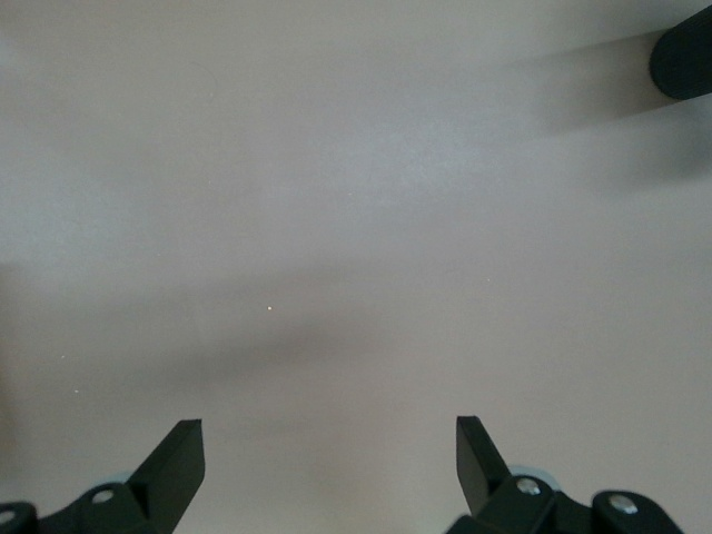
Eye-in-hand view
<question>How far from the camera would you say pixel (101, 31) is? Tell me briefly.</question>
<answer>0.559 metres, roughly.</answer>
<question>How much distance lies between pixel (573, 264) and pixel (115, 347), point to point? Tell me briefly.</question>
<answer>About 0.668 metres, straight-line.</answer>
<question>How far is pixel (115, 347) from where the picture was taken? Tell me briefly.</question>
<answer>0.621 metres.</answer>
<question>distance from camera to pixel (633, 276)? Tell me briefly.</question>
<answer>0.606 metres, roughly.</answer>
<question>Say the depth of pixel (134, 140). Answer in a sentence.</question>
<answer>Pixel (134, 140) sits about 0.580 metres away.</answer>
